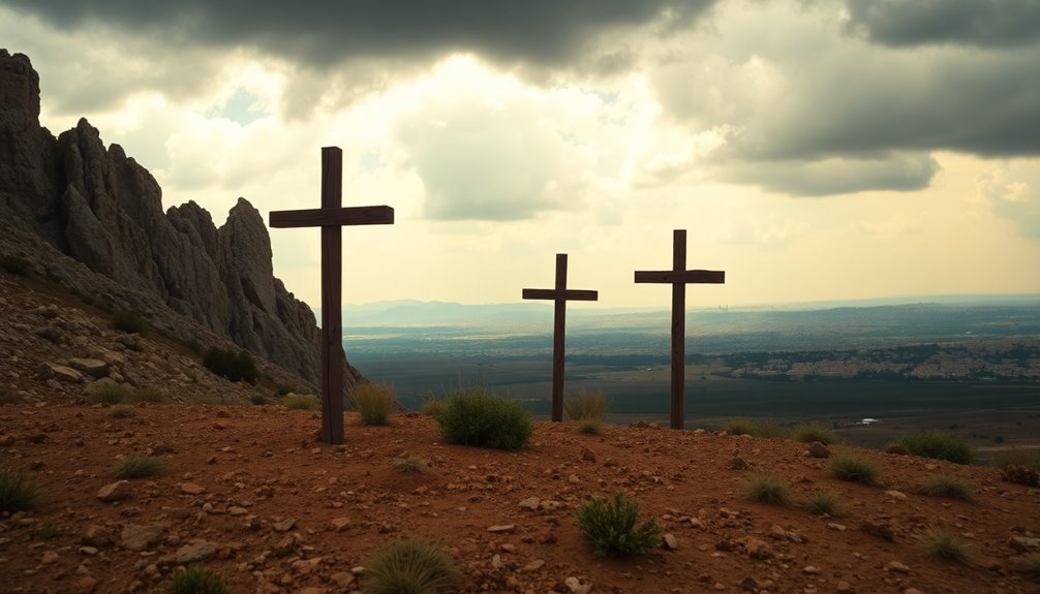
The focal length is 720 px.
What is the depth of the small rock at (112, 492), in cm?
789.8
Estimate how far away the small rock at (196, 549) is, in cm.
677.3
